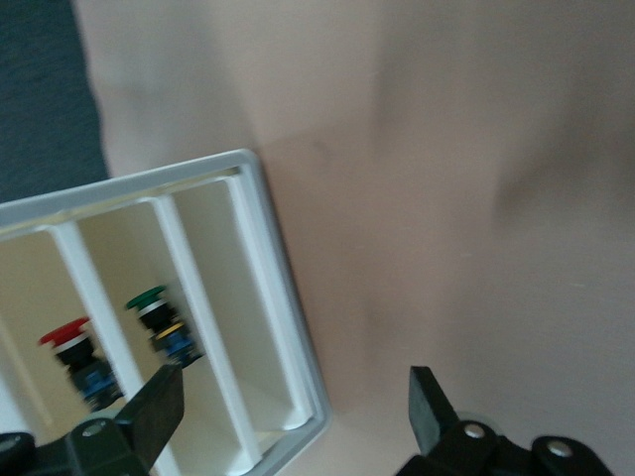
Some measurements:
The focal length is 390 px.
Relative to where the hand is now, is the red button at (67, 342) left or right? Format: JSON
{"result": "left"}
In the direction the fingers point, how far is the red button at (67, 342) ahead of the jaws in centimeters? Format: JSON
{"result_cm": 14.8}
